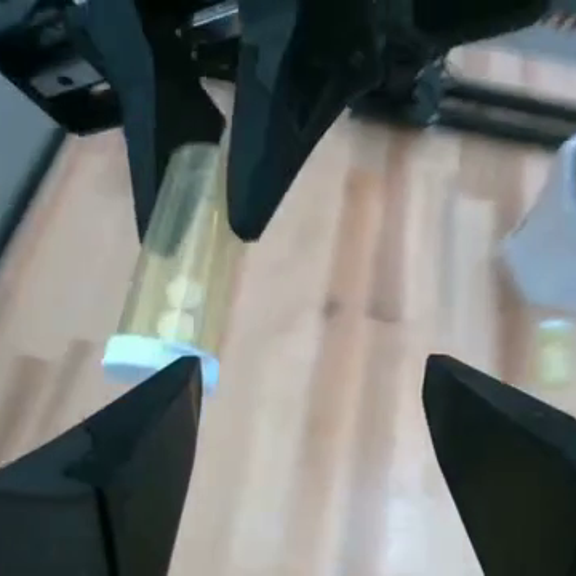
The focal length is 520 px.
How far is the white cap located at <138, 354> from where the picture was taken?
roughly 11.4 cm
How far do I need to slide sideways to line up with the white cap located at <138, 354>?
left: 3.8 cm
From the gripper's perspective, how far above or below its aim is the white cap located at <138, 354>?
up: 0.3 cm
